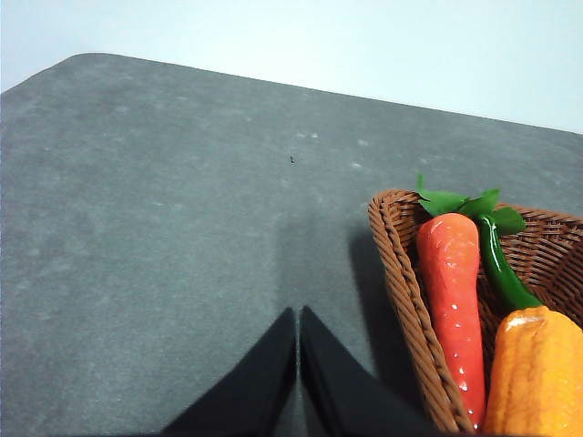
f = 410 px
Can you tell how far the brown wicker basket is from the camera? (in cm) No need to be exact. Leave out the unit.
34

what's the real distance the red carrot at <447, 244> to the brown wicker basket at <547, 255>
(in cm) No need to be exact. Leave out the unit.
12

